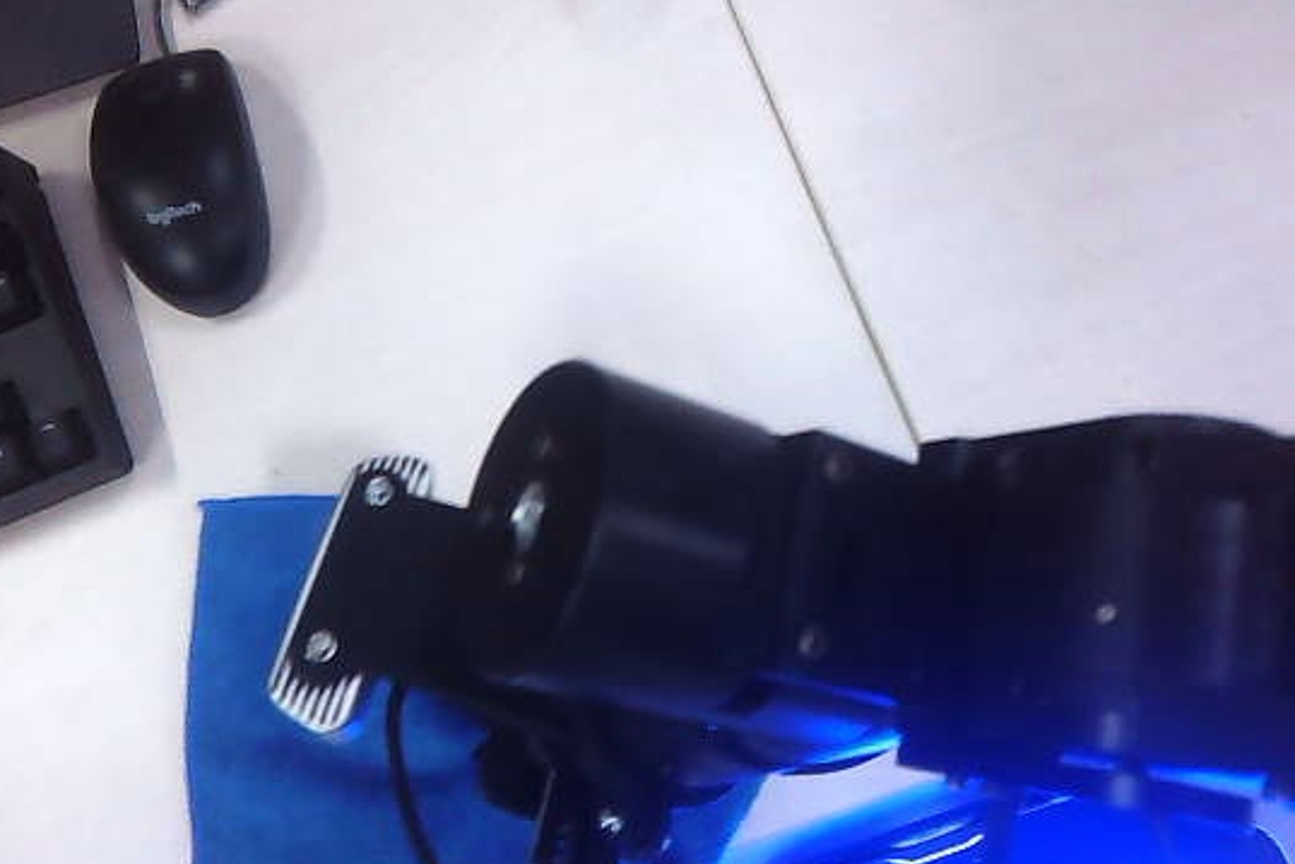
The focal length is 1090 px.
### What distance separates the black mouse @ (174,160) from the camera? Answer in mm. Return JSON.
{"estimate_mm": 410}

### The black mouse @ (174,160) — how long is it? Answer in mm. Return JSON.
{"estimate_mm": 103}

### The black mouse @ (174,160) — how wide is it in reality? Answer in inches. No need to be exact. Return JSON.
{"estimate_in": 2}

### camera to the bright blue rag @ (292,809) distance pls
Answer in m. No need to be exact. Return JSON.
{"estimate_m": 0.39}

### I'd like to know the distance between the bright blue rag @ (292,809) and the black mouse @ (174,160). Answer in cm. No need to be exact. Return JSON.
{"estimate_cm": 24}

